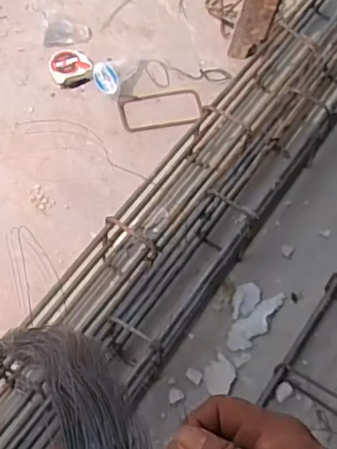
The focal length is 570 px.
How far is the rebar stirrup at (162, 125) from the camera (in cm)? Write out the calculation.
Edges: (119, 115), (202, 104)
Real span ~ 16.1 cm
Apparent span = sqrt((202 - 119)**2 + (115 - 104)**2) = 84 px
Distance from the camera = focal length * real span / apparent span = 570 * 16.1 / 84 = 109.2 cm
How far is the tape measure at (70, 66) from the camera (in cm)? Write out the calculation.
Edges: (48, 67), (92, 67)
Real span ~ 8.9 cm
Apparent span = 92 - 48 = 44 px
Distance from the camera = focal length * real span / apparent span = 570 * 8.9 / 44 = 115.3 cm
